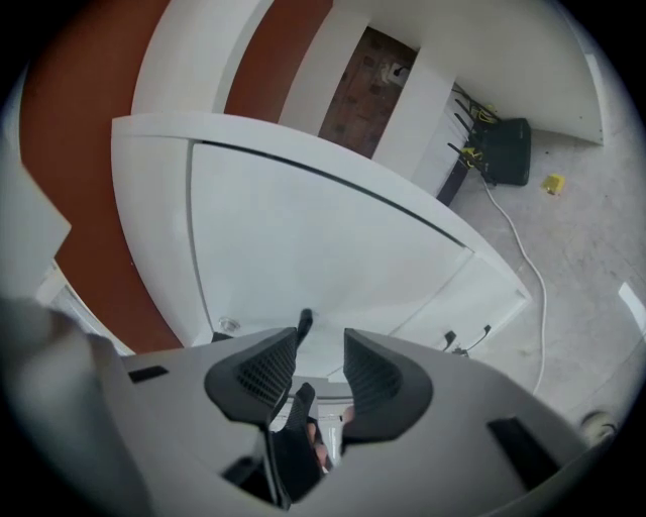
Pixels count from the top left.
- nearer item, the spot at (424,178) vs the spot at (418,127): the spot at (418,127)
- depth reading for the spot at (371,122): 37.6 cm
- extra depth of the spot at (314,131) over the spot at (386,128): 5.7 cm
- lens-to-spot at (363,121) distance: 37.7 cm
